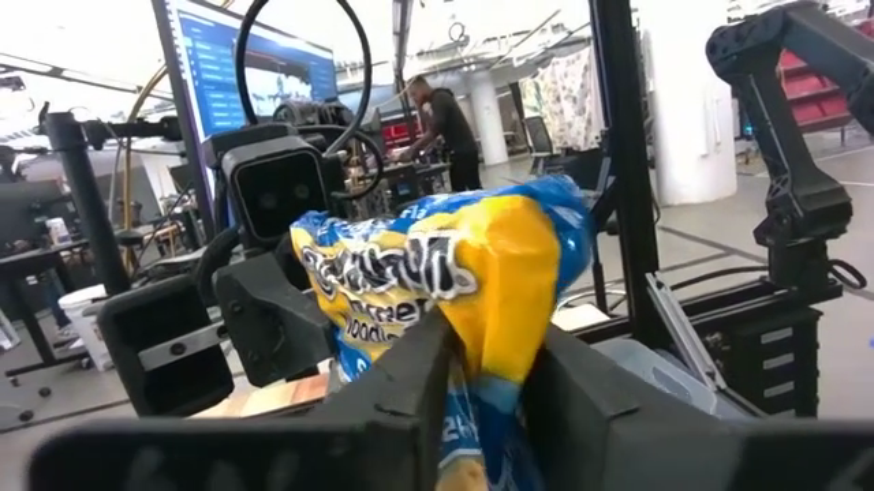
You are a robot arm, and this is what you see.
| the yellow-and-blue noodle packet at pixel x=481, y=253 in-plane TCP correction (millimetres; use signs: + is right and up) | [-3, +27] |
